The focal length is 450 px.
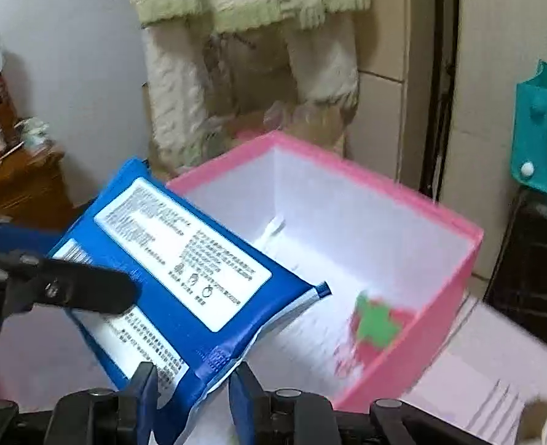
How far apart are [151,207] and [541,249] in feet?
2.617

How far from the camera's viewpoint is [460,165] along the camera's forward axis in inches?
40.62

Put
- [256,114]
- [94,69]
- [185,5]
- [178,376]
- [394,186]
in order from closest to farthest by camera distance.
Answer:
[178,376]
[394,186]
[185,5]
[256,114]
[94,69]

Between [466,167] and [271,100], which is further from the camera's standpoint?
[271,100]

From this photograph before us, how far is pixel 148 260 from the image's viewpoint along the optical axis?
0.168 m

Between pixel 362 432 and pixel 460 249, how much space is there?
24.1 centimetres

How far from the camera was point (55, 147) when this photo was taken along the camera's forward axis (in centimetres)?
99.8

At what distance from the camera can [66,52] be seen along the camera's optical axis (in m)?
1.251

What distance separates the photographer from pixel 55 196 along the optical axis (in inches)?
40.23

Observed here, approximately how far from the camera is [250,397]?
106 millimetres

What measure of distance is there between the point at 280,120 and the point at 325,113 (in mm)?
120

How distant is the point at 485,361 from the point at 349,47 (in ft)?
3.249

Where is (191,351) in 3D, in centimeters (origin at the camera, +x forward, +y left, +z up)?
(14.3, 2.6, -4.2)

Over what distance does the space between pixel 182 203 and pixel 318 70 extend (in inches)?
42.07

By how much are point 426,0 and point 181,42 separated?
2.101 feet

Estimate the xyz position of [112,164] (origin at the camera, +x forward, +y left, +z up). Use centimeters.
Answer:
(154.0, 55.6, 21.1)

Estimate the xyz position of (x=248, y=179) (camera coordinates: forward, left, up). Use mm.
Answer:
(399, 21, 37)

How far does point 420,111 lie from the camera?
1213mm

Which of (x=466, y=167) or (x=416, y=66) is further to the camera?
(x=416, y=66)

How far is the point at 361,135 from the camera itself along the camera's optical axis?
4.309 ft

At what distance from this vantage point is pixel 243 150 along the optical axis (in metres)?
0.378

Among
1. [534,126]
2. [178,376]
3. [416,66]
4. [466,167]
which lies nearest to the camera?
[178,376]

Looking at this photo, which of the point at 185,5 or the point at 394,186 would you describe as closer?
the point at 394,186
